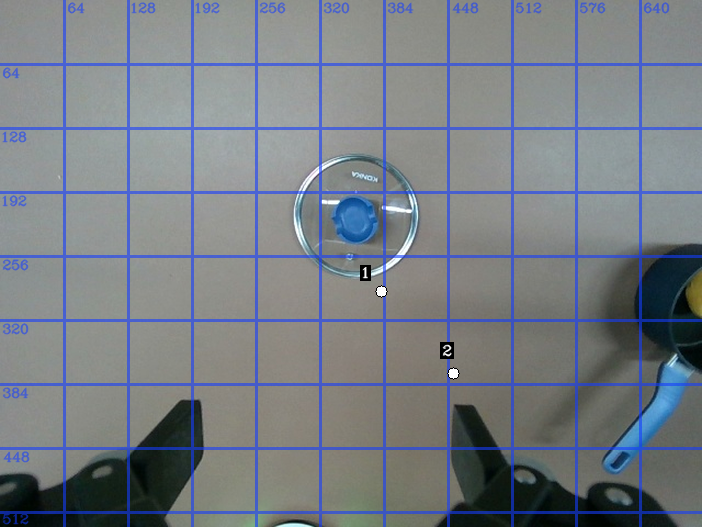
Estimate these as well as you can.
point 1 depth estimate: 621 millimeters
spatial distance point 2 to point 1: 170 millimeters
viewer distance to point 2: 643 millimeters
